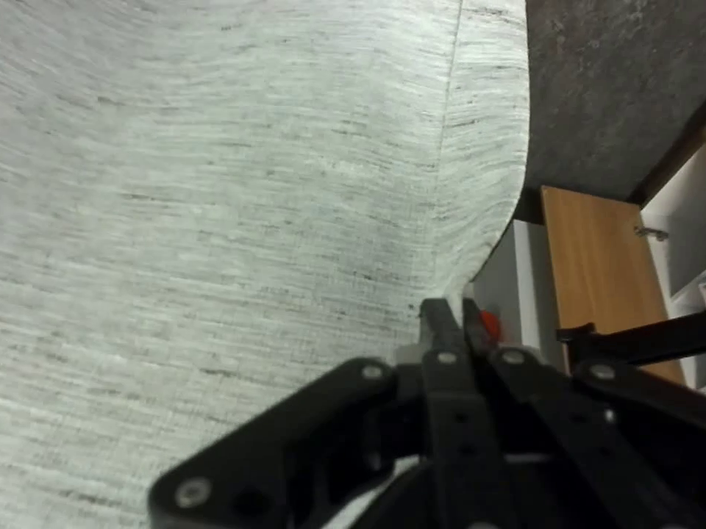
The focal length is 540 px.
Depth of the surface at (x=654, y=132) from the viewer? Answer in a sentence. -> The surface at (x=654, y=132) sits about 171.7 cm away.
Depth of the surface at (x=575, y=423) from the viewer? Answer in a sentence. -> The surface at (x=575, y=423) sits about 9.6 cm away.
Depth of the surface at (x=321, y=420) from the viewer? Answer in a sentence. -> The surface at (x=321, y=420) sits about 10.3 cm away.
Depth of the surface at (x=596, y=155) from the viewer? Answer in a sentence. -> The surface at (x=596, y=155) sits about 181.0 cm away.
